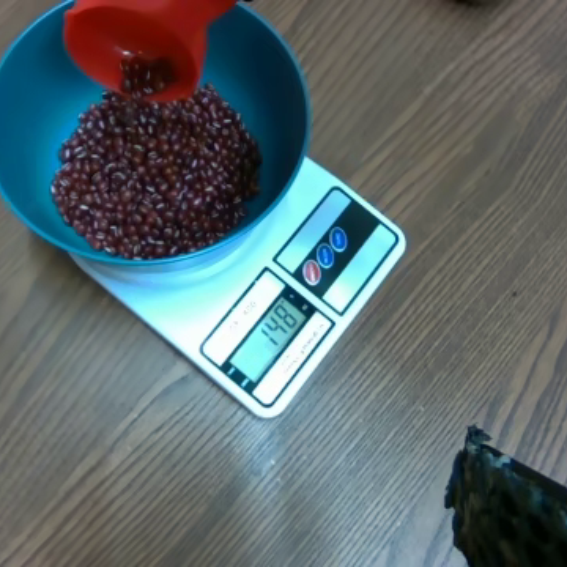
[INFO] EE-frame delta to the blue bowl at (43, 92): 100 mm left, 43 mm up, 245 mm forward.
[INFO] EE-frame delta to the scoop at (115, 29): 43 mm left, 75 mm up, 179 mm forward.
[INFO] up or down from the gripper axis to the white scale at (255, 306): Down.
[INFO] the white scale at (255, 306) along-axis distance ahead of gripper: 205 mm.
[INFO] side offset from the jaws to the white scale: 25 mm right.
